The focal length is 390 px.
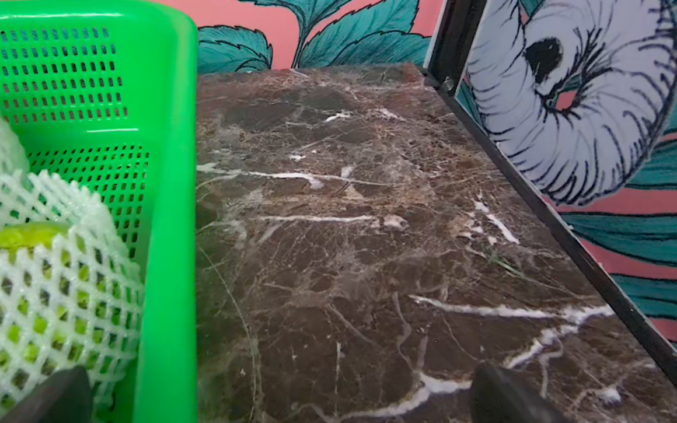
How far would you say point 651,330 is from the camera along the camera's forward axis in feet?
1.010

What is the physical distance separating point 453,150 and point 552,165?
0.294ft

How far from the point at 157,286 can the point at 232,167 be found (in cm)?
19.1

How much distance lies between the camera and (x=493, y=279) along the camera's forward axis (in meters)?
0.270

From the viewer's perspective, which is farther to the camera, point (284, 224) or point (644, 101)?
point (644, 101)

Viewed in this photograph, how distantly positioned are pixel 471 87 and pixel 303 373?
0.368 meters

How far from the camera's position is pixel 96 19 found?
0.257 m

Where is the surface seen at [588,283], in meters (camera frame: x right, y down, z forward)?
(0.151, 0.039, 0.280)

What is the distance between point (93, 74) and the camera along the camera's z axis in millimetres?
277

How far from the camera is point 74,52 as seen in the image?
0.267m

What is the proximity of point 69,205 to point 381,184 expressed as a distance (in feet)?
0.709

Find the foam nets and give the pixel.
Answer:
(22,292)

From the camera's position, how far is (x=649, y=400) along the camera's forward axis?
235mm

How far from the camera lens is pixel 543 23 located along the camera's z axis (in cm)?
36.1

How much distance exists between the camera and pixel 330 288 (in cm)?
24.6

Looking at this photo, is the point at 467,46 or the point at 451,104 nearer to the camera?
the point at 451,104

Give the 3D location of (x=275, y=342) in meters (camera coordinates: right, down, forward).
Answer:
(-0.036, 0.066, 0.218)
